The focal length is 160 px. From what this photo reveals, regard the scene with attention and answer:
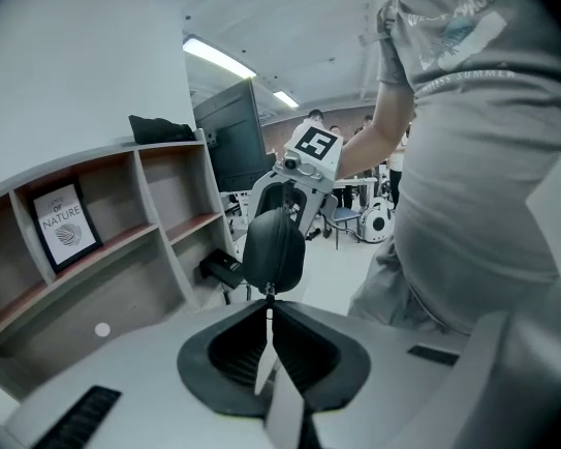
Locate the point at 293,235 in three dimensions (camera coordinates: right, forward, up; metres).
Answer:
(0.011, 0.129, -0.009)

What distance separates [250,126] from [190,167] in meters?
0.500

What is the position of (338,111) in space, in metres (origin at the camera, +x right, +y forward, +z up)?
(1.807, 4.040, 3.428)

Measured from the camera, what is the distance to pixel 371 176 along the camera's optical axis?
2.134 meters

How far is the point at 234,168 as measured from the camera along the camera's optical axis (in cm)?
100.9

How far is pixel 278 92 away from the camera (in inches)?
100.52

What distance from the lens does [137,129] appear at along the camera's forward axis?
0.306 metres

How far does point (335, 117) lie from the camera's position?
414.4 centimetres

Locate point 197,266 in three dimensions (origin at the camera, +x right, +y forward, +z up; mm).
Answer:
(-362, 618, -186)

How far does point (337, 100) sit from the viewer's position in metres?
3.839

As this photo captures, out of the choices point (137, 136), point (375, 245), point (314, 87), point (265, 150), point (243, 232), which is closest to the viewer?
point (137, 136)

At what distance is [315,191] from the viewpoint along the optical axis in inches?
9.49

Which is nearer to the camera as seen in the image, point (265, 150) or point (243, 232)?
point (265, 150)

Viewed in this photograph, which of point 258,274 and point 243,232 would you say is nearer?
point 258,274

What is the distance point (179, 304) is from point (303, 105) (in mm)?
5475

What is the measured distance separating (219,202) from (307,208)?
456mm

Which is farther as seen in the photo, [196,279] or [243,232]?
[243,232]

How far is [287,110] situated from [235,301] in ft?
17.787

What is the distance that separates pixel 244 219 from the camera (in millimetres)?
3303

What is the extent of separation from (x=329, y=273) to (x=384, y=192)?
299.2 cm

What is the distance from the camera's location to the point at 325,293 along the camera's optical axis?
4.466ft

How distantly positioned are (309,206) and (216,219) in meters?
0.504

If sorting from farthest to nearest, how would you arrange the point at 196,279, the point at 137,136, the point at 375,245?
the point at 375,245, the point at 196,279, the point at 137,136
